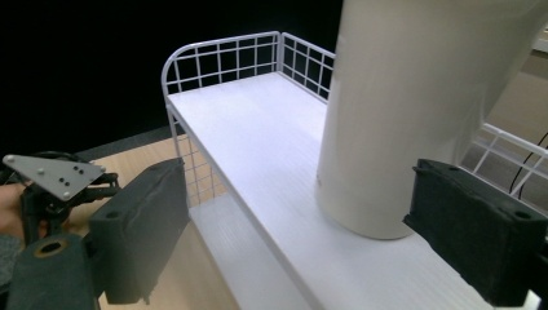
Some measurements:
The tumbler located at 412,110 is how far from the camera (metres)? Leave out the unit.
0.118
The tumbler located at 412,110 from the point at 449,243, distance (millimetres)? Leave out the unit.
60
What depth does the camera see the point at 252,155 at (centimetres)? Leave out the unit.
23.4
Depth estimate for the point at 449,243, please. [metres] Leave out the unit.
0.078
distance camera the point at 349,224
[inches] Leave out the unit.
6.8
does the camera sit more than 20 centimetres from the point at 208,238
yep
